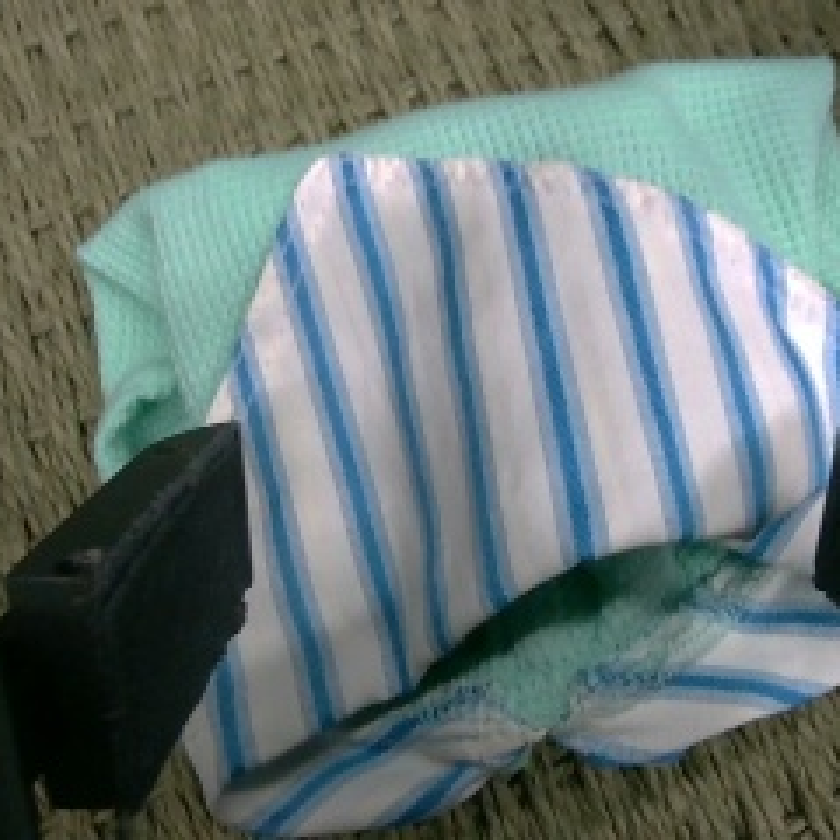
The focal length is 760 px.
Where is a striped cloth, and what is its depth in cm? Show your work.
Pixel: (547, 383)
Opposite edges: (553, 737), (597, 172)
Apparent size = √((597 − 553)² + (737 − 172)²) = 567 px
Physical size ≈ 9.8 cm
Depth = focal length × physical size / apparent size = 760 × 9.8 / 567 = 13.1 cm
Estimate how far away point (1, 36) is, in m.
0.196
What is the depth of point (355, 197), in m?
0.118
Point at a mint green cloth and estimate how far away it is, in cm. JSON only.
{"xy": [712, 131], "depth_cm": 14.4}
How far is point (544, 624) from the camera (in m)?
0.133
